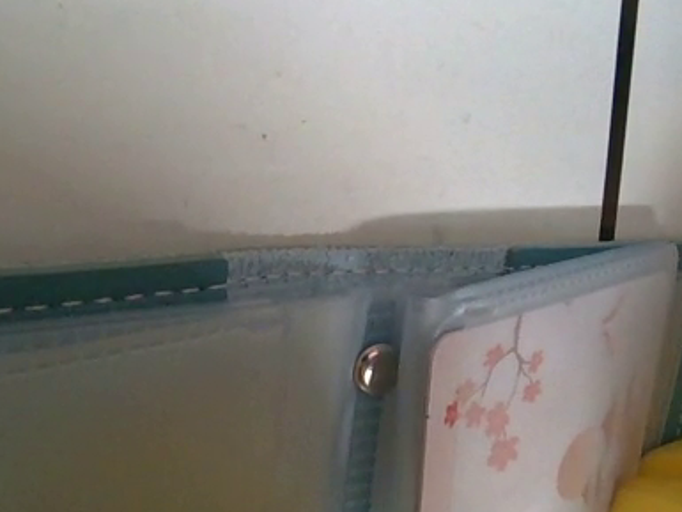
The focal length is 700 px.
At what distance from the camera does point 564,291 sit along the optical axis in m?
0.100

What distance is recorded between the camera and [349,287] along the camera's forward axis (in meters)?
0.086

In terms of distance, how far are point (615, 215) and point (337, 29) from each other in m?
0.059

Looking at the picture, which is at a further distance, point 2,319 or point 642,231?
point 642,231

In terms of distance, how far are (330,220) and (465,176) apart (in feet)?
0.070

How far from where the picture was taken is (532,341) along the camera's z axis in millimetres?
97

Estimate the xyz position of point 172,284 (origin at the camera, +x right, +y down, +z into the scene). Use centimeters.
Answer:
(-1.8, 0.3, 7.4)

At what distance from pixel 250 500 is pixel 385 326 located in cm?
2.7

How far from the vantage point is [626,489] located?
11.6 cm

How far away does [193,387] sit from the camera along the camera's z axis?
0.250 feet

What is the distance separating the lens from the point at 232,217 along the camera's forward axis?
79 mm

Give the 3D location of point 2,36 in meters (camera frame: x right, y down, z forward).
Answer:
(-0.030, -0.019, 0.063)

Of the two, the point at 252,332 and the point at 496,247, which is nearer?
the point at 252,332

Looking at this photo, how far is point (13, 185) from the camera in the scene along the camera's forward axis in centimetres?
6.6

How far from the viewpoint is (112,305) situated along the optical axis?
2.80 inches

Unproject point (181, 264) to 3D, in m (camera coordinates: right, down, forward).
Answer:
(-0.017, 0.001, 0.074)

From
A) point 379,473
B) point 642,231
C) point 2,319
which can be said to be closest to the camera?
point 2,319

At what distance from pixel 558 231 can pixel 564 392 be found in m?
0.025

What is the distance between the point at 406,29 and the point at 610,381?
0.065m

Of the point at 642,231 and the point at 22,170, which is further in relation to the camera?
the point at 642,231

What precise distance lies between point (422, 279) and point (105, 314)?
4.1 cm

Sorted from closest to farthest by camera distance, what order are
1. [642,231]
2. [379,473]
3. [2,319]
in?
[2,319]
[379,473]
[642,231]

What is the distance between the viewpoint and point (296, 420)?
0.084m
